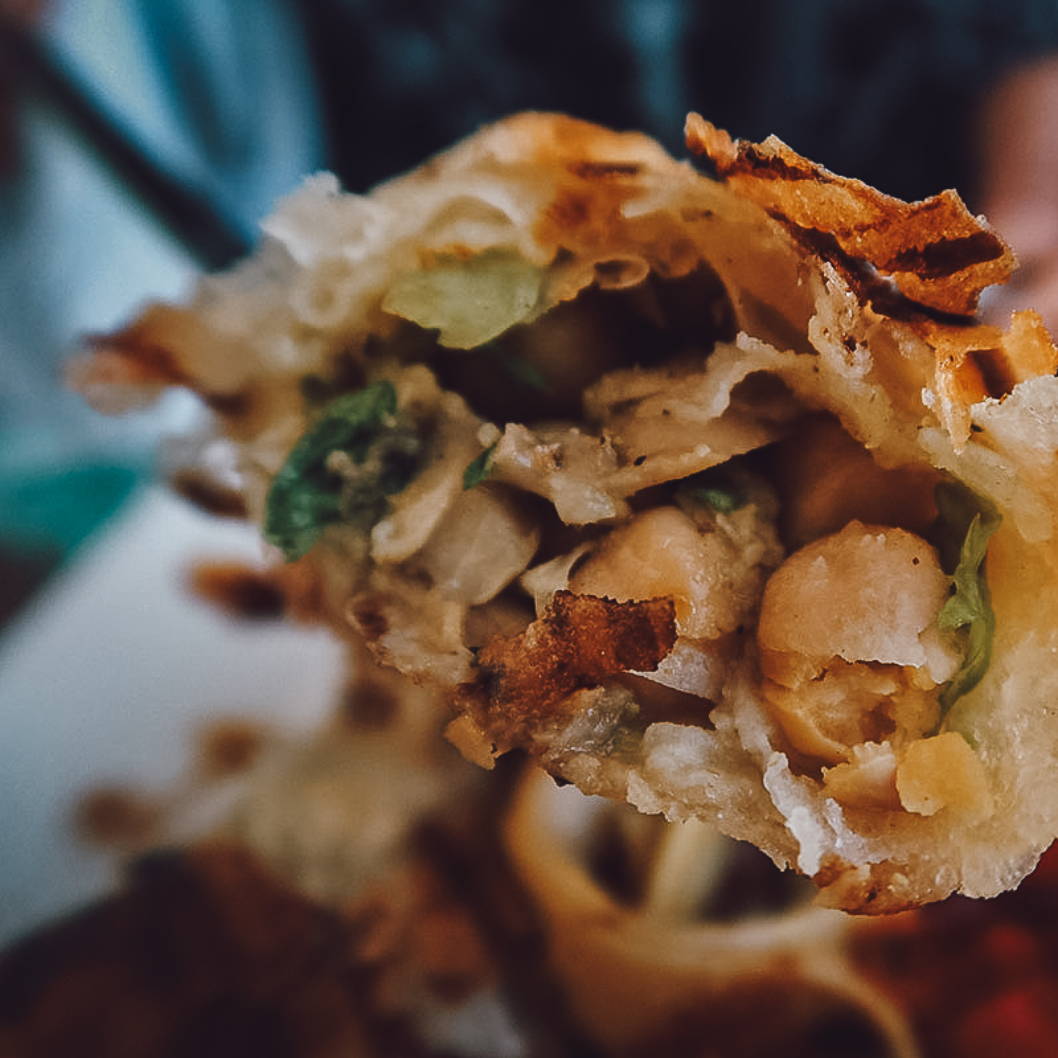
Depth estimate for the crispy pastry wrapper located at (717, 495), please. Report lengths in m. A rough figure will do.
0.08 m
Would the green lettuce leaf located at (970, 587) be more than 0.2 m from the camera in this shot?
nope
Estimate how far the surface at (275, 400) lies from the green lettuce leaf located at (970, 587) in the physical scene. Report lengths in m. A rough figure will do.
0.05 m
Could you estimate how far the surface at (275, 400) is from the camera? Report lengths in m. A rough figure will do.
0.09 m
How far from the camera would you say the surface at (618, 647) is? Report lengths in m. A rough figure will do.
0.07 m
distance camera the surface at (702, 237)
Report lengths in m. A rough figure will do.
0.07 m
Where along the depth axis is the surface at (712, 769), counting from the camera? Report lengths in m. A rough figure will do.
0.07 m
